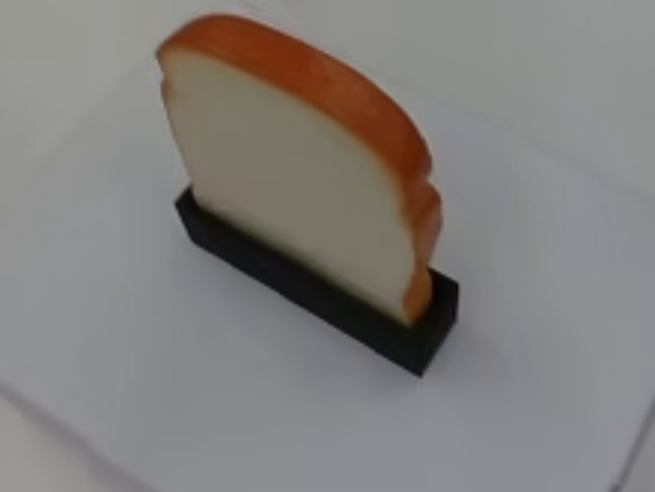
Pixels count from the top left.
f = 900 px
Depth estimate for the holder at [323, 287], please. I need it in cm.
About 35.9 cm
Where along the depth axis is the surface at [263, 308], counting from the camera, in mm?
About 379 mm
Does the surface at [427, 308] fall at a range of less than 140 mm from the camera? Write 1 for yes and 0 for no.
0
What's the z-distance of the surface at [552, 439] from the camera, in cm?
About 34.5 cm
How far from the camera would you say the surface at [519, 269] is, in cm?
About 37.7 cm
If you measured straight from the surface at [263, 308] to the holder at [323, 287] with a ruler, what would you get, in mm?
About 33 mm
